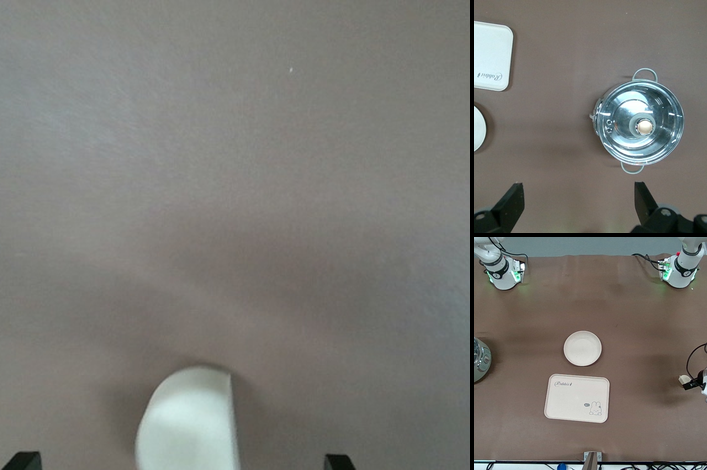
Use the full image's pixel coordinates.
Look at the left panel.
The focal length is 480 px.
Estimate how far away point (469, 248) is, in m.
0.207
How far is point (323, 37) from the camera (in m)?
0.192
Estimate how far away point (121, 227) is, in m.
0.211
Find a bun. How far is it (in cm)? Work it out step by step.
Location: (190, 446)
Edges: (135, 454), (238, 444)
Apparent size = √((238 − 135)² + (454 − 444)²) = 103 px
Real size ≈ 4.4 cm
Distance = focal length × real size ÷ apparent size = 480 × 4.4 ÷ 103 = 20.5 cm
